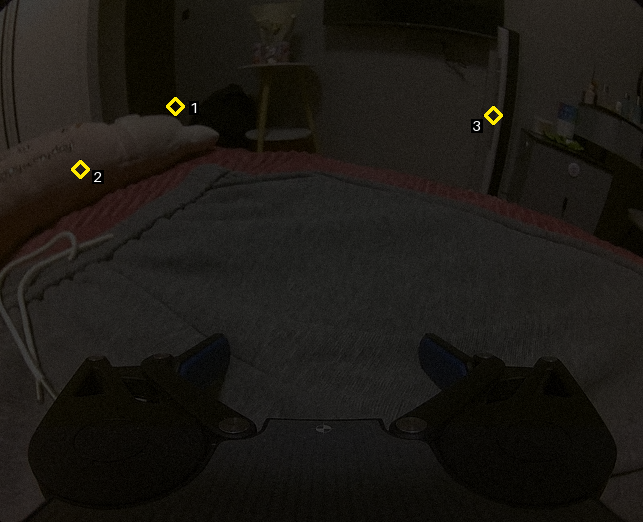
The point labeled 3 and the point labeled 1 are 2.5 meters apart.
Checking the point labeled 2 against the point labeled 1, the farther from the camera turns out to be the point labeled 1.
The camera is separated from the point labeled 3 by 1.1 meters.
